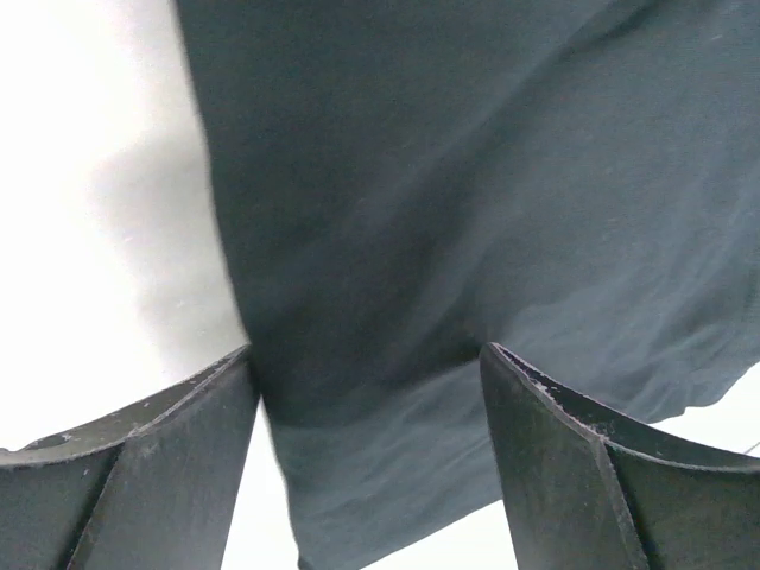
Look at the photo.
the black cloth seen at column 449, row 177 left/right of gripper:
Right.
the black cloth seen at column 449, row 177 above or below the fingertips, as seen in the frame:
Above.
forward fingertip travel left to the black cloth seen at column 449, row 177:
2.8 cm.
